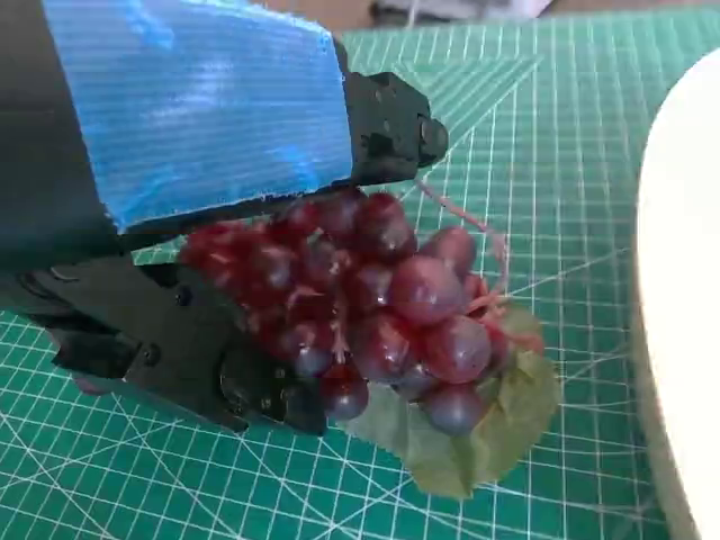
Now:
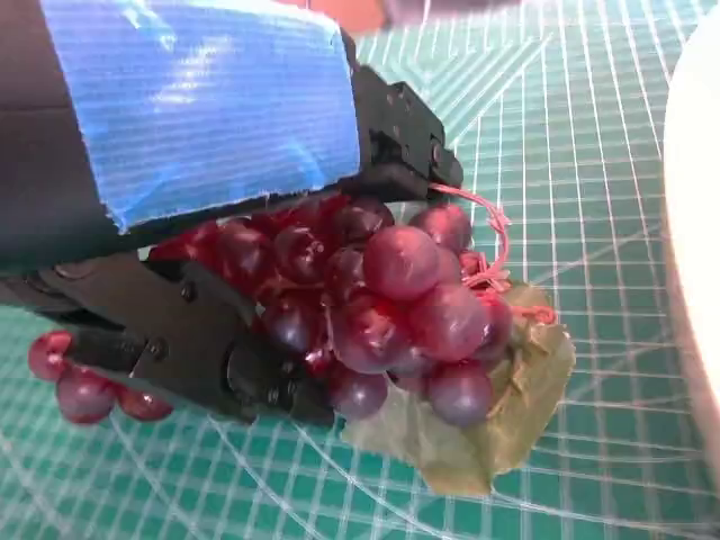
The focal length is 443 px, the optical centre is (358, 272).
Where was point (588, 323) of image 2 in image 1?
[559, 333]
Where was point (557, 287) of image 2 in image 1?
[534, 298]
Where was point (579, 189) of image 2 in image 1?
[560, 210]
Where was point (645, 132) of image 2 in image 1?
[622, 161]
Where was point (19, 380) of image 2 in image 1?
[16, 352]
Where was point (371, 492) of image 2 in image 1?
[361, 471]
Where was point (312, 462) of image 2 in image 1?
[308, 444]
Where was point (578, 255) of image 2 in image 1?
[555, 271]
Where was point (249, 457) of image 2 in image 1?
[248, 440]
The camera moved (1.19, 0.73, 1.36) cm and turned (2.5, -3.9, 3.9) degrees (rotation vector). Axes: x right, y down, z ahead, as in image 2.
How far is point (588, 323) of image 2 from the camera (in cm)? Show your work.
Same point in image 1: (559, 333)
Lens distortion: small
With the camera's turn undone = (559, 333) rotated by (-2.5, 3.9, -3.9) degrees = (603, 340)
Disparity in y = 340 - 323 = 17 px
Pixels from centre = 340 - 272 = 68 px
Depth = (focal length * move down - pixels from centre * move ahead) / disparity = (443 * 0.73 - 68 * 1.36) / 17 = (323.39 - 92.48) / 17 = 230.91 / 17 = 13.6 cm
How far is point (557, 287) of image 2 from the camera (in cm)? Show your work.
Same point in image 1: (534, 298)
Lens distortion: small
With the camera's turn undone = (534, 298) rotated by (-2.5, 3.9, -3.9) degrees = (573, 305)
Disparity in y = 305 - 287 = 18 px
Pixels from centre = 305 - 272 = 33 px
Depth = (focal length * move down - pixels from centre * move ahead) / disparity = (443 * 0.73 - 33 * 1.36) / 18 = (323.39 - 44.88) / 18 = 278.51 / 18 = 15.5 cm
